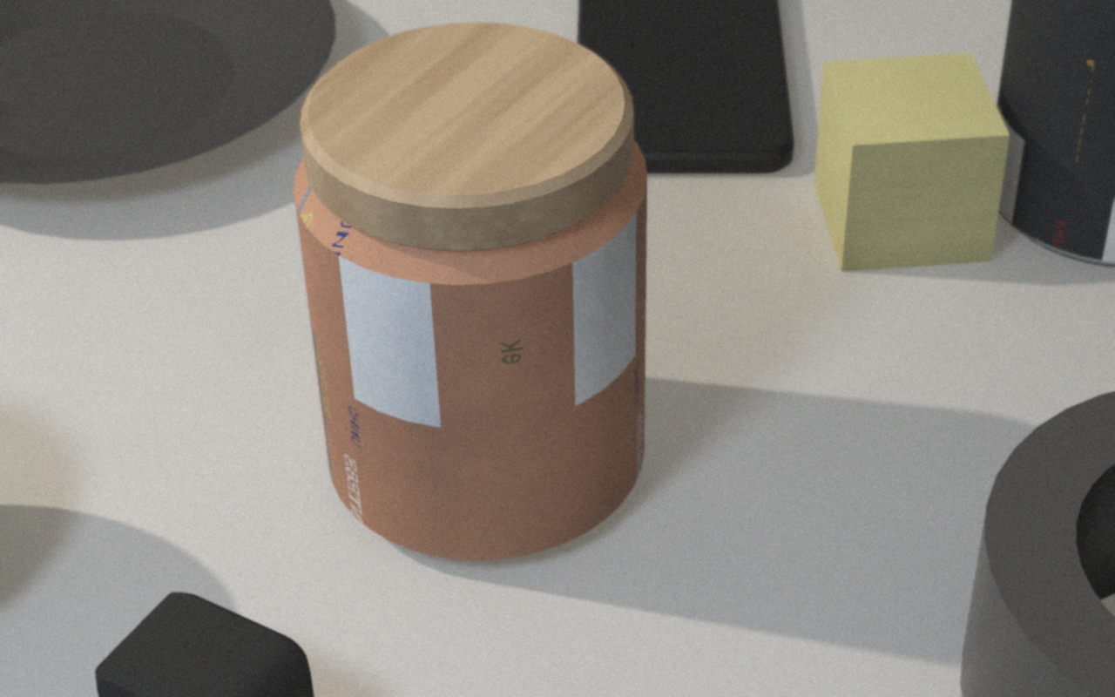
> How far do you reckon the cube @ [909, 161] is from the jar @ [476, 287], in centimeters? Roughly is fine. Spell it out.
Eighteen centimetres
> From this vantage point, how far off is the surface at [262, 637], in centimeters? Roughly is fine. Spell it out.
Forty-two centimetres
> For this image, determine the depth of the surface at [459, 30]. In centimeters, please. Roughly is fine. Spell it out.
Forty-eight centimetres
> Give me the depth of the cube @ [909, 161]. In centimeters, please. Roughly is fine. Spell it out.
Fifty-six centimetres
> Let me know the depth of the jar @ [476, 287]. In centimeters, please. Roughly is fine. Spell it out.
Forty-three centimetres
